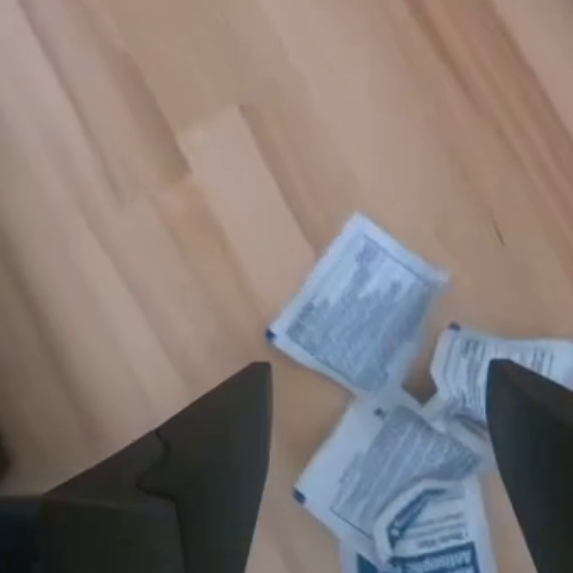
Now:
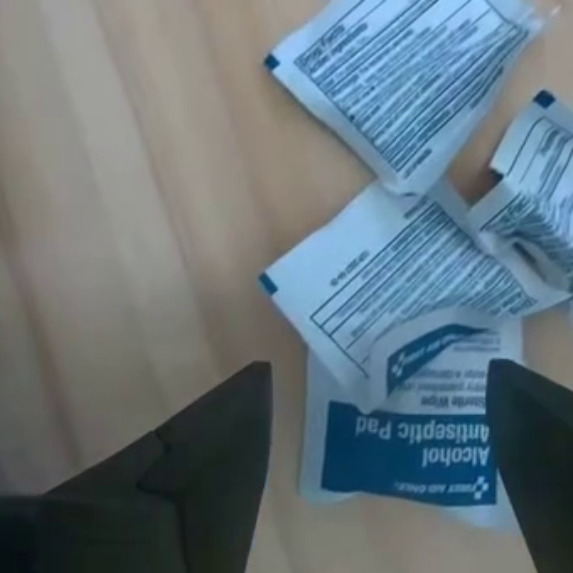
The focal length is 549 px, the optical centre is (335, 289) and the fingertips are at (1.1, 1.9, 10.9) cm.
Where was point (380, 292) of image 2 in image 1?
[372, 479]
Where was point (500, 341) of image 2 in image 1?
[464, 491]
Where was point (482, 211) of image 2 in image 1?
[433, 405]
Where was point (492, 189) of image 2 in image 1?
[436, 389]
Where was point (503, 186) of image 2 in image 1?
[442, 385]
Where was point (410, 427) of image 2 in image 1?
[413, 565]
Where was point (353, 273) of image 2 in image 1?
[353, 471]
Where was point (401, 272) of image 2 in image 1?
[385, 461]
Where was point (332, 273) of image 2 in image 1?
[339, 474]
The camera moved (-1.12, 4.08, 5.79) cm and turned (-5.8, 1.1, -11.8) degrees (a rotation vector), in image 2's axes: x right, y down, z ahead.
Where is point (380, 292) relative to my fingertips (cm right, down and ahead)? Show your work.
Same point in image 1: (372, 479)
Lens distortion: small
Without the rotation = (372, 479) rotated by (5.8, -1.1, 11.8) degrees = (328, 421)
Disparity in y = 421 - 292 = 129 px
Pixels from centre = 421 - 289 = 132 px
Depth = (focal length * move down - pixels from centre * move ahead) / disparity = (549 * 4.08 - 132 * 5.79) / 129 = (2239.92 - 764.28) / 129 = 1475.64 / 129 = 11.4 cm
Right of the camera = (x - centre x) * depth / focal length = (380 - 335) * 11.4 / 549 = 0.9 cm
Down from the camera = (y - centre y) * depth / focal length = (292 - 289) * 11.4 / 549 = 0.1 cm
Offset = (right, down, depth) - fingertips = (0.9, 0.1, 11.4) - (1.1, 1.9, 10.9) = (-0.2, -1.8, 0.5) cm
Between the fingers? maybe
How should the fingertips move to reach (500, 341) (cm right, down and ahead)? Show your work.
Same point in image 1: (464, 491)
Lens distortion: small
Without the rotation = (464, 491) rotated by (5.8, -1.1, 11.8) degrees = (412, 450)
Disparity in y = 450 - 341 = 109 px
Pixels from centre = 450 - 289 = 161 px
Depth = (focal length * move down - pixels from centre * move ahead) / disparity = (549 * 4.08 - 161 * 5.79) / 109 = (2239.92 - 932.19) / 109 = 1307.73 / 109 = 12.0 cm
Right of the camera = (x - centre x) * depth / focal length = (500 - 335) * 12.0 / 549 = 3.6 cm
Down from the camera = (y - centre y) * depth / focal length = (341 - 289) * 12.0 / 549 = 1.1 cm
Offset = (right, down, depth) - fingertips = (3.6, 1.1, 12.0) - (1.1, 1.9, 10.9) = (2.5, -0.8, 1.1) cm
Between the fingers? maybe
